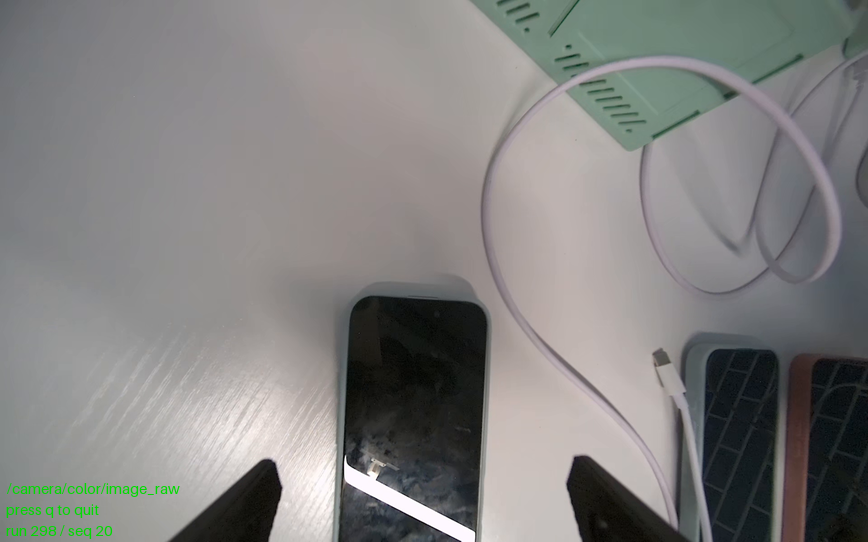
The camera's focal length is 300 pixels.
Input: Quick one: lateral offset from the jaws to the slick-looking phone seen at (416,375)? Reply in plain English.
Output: Roughly 0.4 centimetres to the left.
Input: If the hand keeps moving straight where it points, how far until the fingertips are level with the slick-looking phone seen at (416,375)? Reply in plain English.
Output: Roughly 5.4 centimetres.
